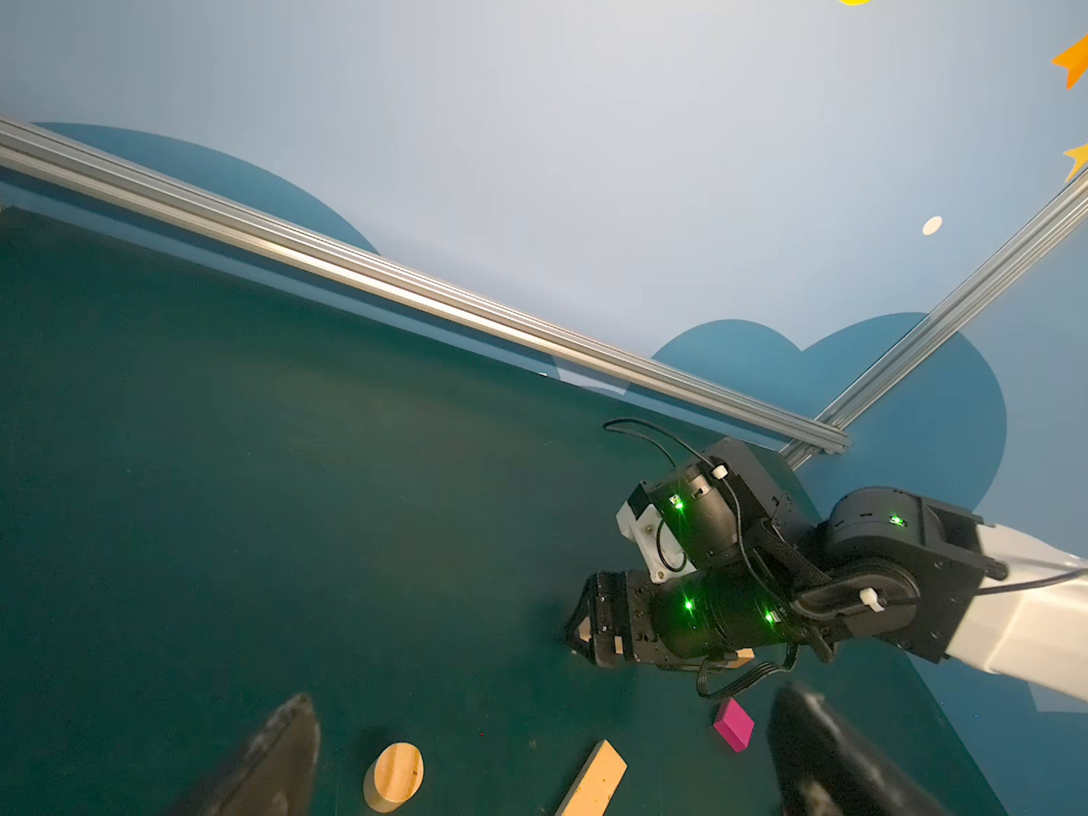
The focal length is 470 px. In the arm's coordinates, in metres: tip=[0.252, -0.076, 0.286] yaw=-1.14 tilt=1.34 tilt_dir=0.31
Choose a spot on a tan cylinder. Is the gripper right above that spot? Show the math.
Tan cylinder: pixel (393, 775)
Where the gripper would land: below the image
Offset right in the image ≈ 0.029 m
Offset up in the image ≈ 0.052 m
Image right, in the arm's axes = (cos(yaw), sin(yaw)) = (cos(-1.14), sin(-1.14)) = (0.418, -0.909)
Image up, in the arm's axes = (-sin(yaw), cos(yaw)) = (0.909, 0.418)
Move = offset right × image right + offset up × image up = 0.029 × (0.418, -0.909) + 0.052 × (0.909, 0.418) = (0.059, -0.005) m
New position = tip + move = (0.252, -0.076) + (0.059, -0.005) = (0.311, -0.081) m
Distance to move = √(0.059² + (-0.005)²) = 0.059 m
Lined up (within 0.02 m)? 0.059 ≥ 0.02, so no
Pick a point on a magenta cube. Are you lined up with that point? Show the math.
Magenta cube: pixel (733, 722)
Where the gripper would land: below the image
Offset right in the image ≈ 0.339 m
Offset up in the image ≈ 0.130 m
Image right, in the arm's axes = (cos(yaw), sin(yaw)) = (cos(-1.14), sin(-1.14)) = (0.418, -0.909)
Image up, in the arm's axes = (-sin(yaw), cos(yaw)) = (0.909, 0.418)
Move = offset right × image right + offset up × image up = 0.339 × (0.418, -0.909) + 0.130 × (0.909, 0.418) = (0.260, -0.254) m
New position = tip + move = (0.252, -0.076) + (0.260, -0.254) = (0.512, -0.330) m
Distance to move = √(0.260² + (-0.254)²) = 0.363 m
Lined up (within 0.02 m)? 0.363 ≥ 0.02, so no
